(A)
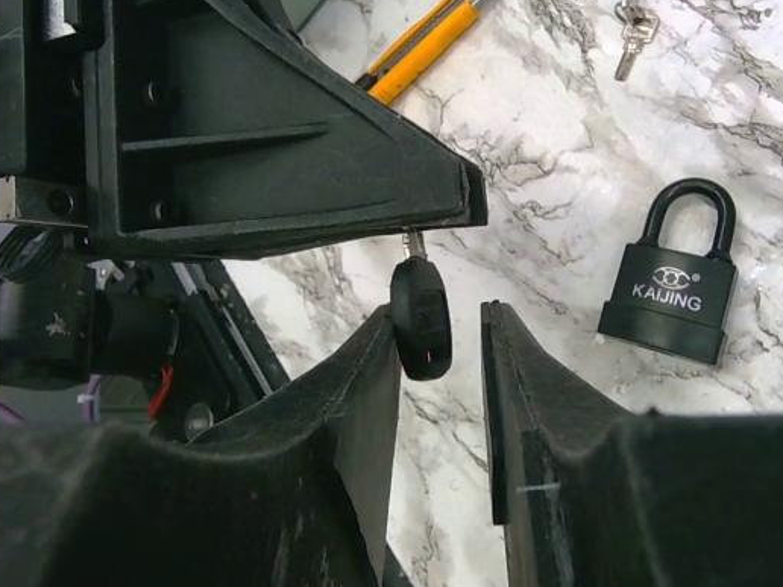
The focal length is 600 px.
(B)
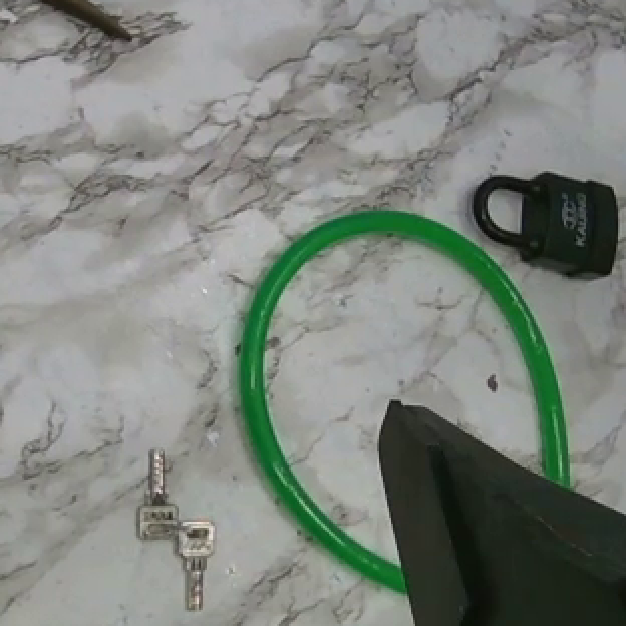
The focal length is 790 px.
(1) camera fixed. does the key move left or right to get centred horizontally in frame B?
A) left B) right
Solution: B
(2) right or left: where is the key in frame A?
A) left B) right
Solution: B
